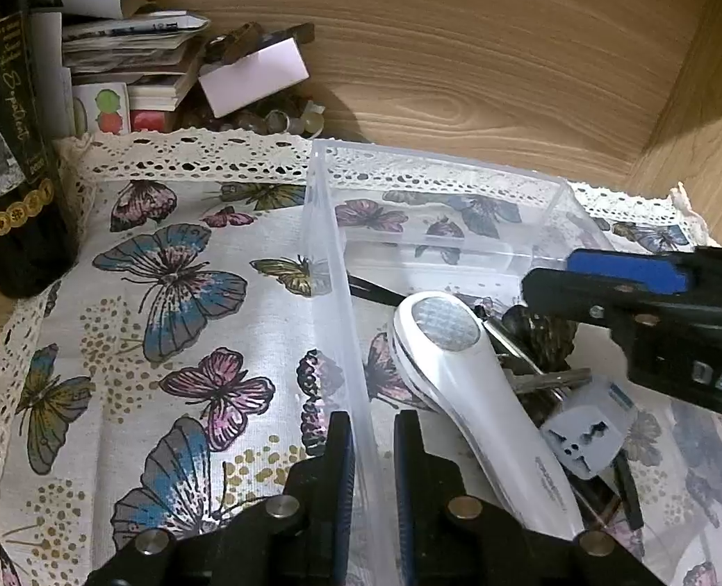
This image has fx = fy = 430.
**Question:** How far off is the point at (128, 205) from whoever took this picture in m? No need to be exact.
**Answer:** 0.25 meters

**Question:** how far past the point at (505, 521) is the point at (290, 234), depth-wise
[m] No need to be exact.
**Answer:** 0.20 meters

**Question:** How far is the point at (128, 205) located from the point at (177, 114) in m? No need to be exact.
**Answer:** 0.07 meters

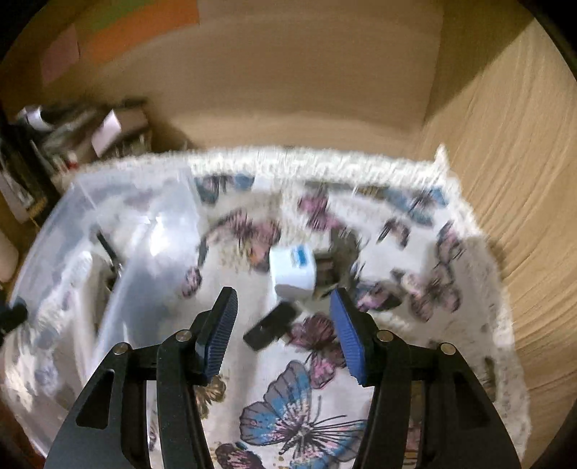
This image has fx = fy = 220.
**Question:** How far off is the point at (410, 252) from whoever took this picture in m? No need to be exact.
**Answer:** 0.19 meters

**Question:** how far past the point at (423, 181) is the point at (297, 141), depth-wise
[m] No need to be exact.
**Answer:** 0.08 meters

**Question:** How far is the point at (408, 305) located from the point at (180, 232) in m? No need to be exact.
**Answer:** 0.22 meters

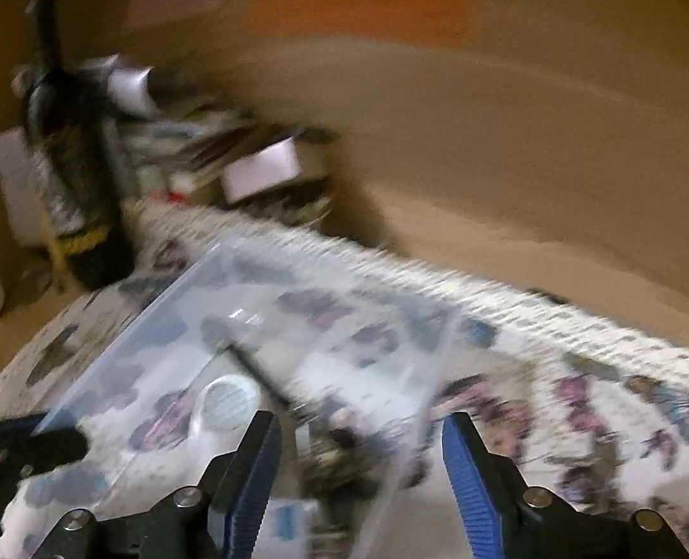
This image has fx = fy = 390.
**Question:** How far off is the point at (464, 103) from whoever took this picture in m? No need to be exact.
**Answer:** 0.30 meters

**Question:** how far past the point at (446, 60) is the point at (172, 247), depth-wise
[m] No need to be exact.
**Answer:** 0.06 meters

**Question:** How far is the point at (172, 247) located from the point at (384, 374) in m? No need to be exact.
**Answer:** 0.23 meters

